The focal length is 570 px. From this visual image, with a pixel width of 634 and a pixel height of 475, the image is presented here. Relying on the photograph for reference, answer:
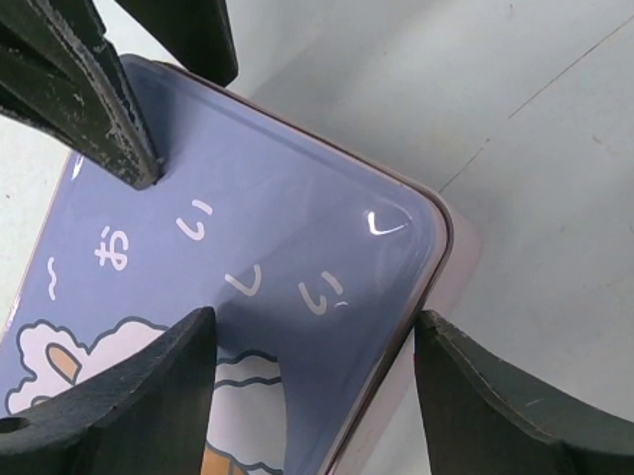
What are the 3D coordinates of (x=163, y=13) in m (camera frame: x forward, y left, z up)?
(0.173, 0.046, 0.068)

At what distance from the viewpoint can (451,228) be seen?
12.9 cm

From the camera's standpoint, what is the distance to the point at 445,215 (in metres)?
0.129

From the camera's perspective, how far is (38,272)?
0.181m

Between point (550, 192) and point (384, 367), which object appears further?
point (550, 192)

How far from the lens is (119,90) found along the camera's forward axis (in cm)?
13.7

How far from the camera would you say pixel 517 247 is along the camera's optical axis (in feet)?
0.579

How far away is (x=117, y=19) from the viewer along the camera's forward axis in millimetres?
256

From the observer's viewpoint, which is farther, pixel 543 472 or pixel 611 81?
pixel 611 81

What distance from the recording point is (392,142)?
0.647ft

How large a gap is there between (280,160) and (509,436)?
0.091 m

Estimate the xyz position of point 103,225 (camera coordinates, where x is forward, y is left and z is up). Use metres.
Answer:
(0.169, 0.064, 0.003)

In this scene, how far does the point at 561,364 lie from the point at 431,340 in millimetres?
65

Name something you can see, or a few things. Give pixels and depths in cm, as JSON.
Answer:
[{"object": "tin", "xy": [256, 254], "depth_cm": 14.6}]

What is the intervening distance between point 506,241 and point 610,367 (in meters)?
0.048

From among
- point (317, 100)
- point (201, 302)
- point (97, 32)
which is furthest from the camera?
point (317, 100)

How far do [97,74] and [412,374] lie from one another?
0.127 metres

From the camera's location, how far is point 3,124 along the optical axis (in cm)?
27.9
